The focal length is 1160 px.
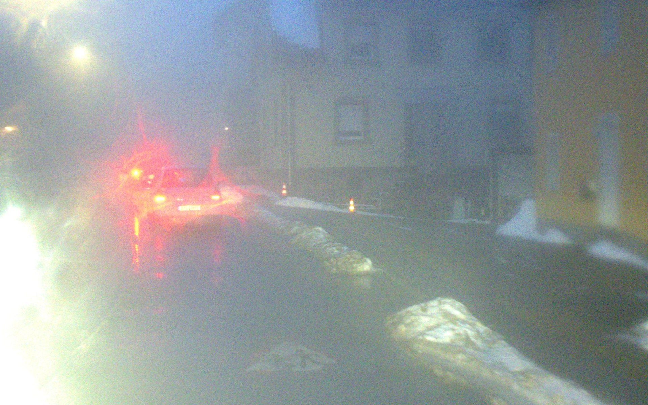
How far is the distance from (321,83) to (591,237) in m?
15.8

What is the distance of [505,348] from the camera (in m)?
10.4

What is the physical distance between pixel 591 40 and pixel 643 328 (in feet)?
46.3

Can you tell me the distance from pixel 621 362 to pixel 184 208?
16.6m

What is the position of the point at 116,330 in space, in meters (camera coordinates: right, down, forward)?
(-2.00, 1.28, 11.27)

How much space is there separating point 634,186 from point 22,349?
601 inches

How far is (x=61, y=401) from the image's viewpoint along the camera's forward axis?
790 cm

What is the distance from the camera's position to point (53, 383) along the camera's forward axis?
8.49m

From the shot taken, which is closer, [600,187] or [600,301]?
[600,301]

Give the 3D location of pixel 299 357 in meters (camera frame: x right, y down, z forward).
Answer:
(-0.19, 1.36, 9.96)

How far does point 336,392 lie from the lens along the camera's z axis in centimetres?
842

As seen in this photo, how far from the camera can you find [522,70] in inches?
1590

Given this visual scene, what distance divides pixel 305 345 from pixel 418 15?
30.5 meters

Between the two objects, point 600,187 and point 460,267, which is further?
point 600,187

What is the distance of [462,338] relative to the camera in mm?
10397

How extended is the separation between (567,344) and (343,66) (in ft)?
96.4

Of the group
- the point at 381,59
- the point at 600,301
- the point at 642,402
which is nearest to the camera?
the point at 642,402

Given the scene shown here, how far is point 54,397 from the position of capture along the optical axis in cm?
805

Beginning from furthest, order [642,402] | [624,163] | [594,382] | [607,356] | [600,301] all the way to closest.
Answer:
1. [624,163]
2. [600,301]
3. [607,356]
4. [594,382]
5. [642,402]

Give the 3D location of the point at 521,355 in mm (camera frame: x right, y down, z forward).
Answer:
(1719, 1349, 9968)

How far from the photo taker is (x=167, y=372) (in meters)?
9.18

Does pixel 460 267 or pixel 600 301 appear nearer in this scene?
pixel 600 301

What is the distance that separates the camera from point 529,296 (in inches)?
582
